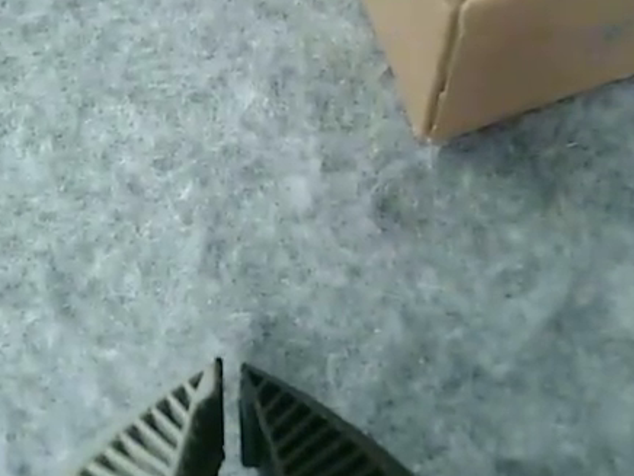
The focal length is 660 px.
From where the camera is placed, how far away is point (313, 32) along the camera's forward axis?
0.183 meters

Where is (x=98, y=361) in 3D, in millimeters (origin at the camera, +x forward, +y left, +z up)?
(157, 53, -30)

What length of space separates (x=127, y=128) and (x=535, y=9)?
0.106 m

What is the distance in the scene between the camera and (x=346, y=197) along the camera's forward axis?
6.54 inches

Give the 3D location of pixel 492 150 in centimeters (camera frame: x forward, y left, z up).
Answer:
(16.7, -4.4, 2.2)

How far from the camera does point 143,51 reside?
0.610ft

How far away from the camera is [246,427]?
0.399 ft

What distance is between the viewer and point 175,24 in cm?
18.8

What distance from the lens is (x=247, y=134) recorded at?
174 mm

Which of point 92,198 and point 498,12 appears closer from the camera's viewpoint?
point 498,12

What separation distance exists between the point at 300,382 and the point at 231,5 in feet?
0.351

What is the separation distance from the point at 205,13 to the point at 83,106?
0.043m

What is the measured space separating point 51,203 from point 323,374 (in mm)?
85

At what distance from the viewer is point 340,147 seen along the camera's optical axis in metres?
0.171

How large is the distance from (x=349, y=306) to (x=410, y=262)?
18 mm

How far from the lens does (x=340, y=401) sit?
14.9 centimetres

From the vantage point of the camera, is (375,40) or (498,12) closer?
(498,12)

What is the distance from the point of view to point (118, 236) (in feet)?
0.550

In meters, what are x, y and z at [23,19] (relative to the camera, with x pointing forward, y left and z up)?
(0.193, 0.085, 0.063)

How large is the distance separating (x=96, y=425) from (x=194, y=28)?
0.361 ft
